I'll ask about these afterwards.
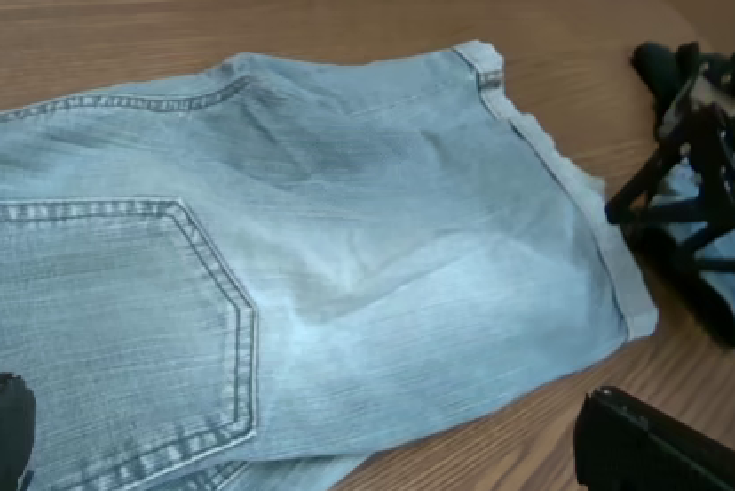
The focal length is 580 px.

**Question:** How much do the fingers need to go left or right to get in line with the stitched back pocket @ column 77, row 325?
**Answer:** left: 9.2 cm

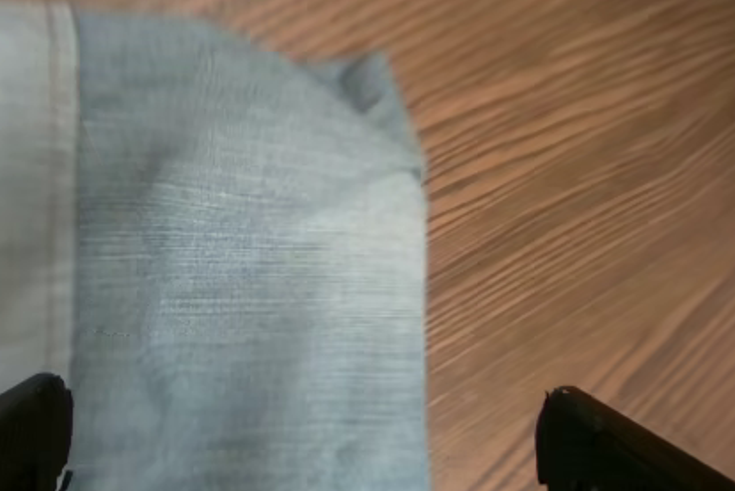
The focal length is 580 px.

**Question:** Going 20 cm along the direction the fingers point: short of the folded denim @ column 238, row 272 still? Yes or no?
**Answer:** no

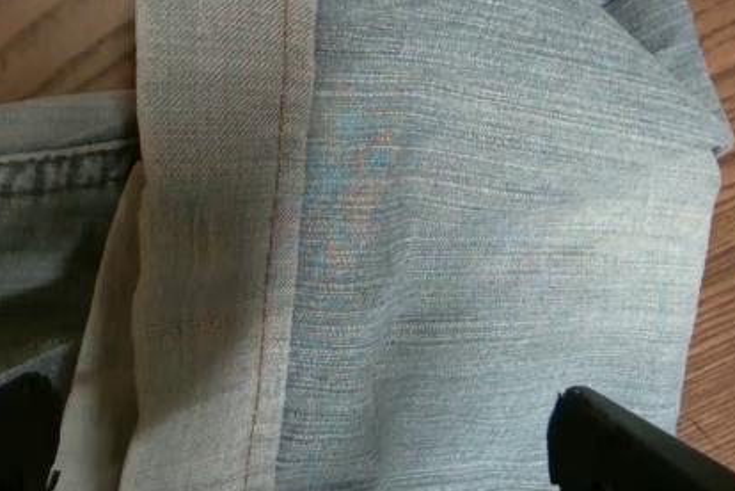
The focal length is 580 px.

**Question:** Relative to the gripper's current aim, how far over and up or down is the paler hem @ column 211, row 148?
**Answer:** left: 1.8 cm and up: 3.3 cm

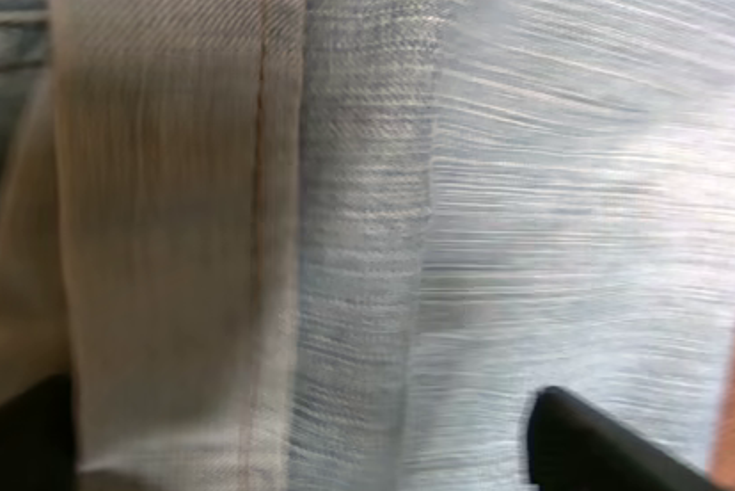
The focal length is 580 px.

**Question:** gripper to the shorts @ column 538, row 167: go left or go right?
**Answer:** right

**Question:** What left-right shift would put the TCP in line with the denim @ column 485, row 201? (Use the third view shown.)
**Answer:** right: 4.4 cm

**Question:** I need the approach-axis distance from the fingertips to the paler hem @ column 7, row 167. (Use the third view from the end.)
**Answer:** roughly 8.0 cm

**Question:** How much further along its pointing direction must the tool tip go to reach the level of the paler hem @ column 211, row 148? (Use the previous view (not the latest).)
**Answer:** roughly 3.3 cm

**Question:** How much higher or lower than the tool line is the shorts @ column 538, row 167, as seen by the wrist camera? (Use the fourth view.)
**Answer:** up: 2.9 cm

